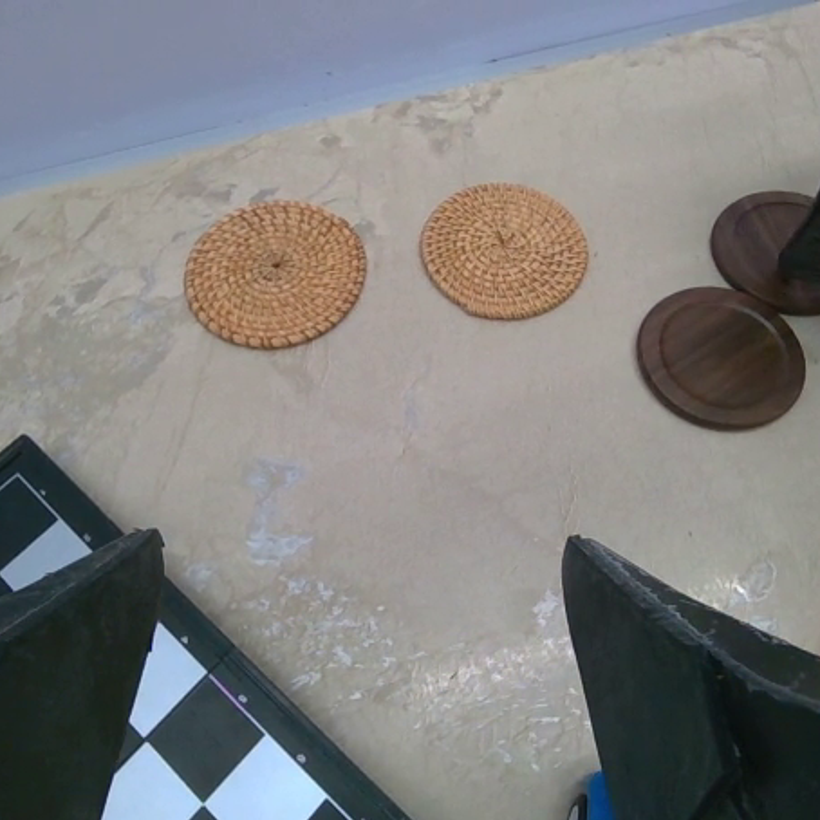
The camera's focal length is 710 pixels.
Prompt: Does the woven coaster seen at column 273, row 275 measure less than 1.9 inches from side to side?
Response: no

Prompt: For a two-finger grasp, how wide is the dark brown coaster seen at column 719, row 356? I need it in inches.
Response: 3.5 inches

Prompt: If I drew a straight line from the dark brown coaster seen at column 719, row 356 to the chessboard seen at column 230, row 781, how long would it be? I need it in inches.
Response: 12.6 inches

